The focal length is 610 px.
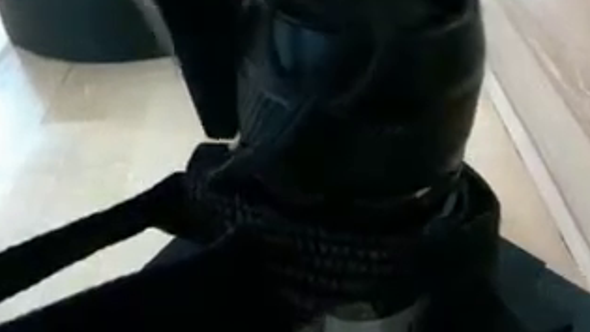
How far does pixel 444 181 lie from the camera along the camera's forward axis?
0.07m

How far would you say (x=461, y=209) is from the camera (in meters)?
0.08

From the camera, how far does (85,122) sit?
10.52 inches

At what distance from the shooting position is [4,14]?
312 mm

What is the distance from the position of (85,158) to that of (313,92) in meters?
0.21

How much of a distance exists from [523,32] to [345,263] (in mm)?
248

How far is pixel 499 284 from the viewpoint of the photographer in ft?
0.24

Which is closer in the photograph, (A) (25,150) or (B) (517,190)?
(B) (517,190)

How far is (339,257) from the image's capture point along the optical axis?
0.07 m

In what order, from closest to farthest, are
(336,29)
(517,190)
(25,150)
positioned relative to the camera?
1. (336,29)
2. (517,190)
3. (25,150)

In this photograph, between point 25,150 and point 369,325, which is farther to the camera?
point 25,150

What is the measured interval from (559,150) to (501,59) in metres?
0.06

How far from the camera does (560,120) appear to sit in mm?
238

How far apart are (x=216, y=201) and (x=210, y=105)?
1.5 centimetres

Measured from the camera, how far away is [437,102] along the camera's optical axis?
65 mm

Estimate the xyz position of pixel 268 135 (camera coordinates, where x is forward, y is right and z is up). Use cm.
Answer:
(7.0, -0.3, 0.4)

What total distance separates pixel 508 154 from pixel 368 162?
174 millimetres

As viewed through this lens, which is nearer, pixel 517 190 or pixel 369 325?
pixel 369 325

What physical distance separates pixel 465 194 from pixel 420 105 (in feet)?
0.06

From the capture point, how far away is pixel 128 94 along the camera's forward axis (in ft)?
0.92

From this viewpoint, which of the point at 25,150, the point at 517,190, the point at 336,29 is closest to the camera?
the point at 336,29

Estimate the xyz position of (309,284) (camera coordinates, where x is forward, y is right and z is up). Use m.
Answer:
(0.075, 0.002, -0.014)

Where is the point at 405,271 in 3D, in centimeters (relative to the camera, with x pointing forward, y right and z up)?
(7.5, 1.3, -1.2)
